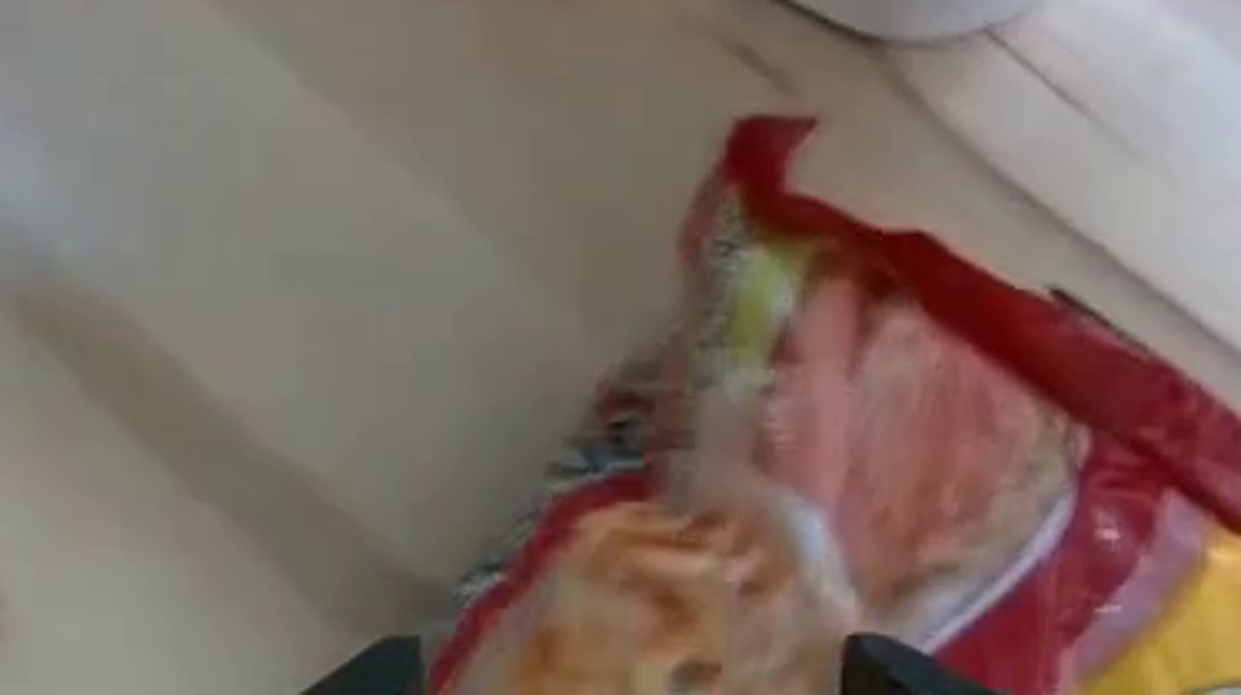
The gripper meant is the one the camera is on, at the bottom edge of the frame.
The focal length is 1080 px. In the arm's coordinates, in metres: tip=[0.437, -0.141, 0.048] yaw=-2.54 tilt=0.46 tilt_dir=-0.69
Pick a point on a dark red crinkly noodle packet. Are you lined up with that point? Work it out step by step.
Dark red crinkly noodle packet: pixel (816, 683)
Where the gripper would land: (660, 691)
Error right in the image ≈ 0.016 m
Error up in the image ≈ 0.001 m
Image right, in the arm's axes = (cos(yaw), sin(yaw)) = (cos(-2.54), sin(-2.54)) = (-0.824, -0.566)
Image up, in the arm's axes = (-sin(yaw), cos(yaw)) = (0.566, -0.824)
Move = error right · image right + error up · image up = 0.016 · (-0.824, -0.566) + 0.001 · (0.566, -0.824) = (-0.013, -0.010) m
New position = tip + move = (0.437, -0.141) + (-0.013, -0.010) = (0.424, -0.151) m
Length of the move = √((-0.013)² + (-0.010)²) = 0.016 m
Lined up (within 0.02 m)? 0.016 < 0.02, so yes
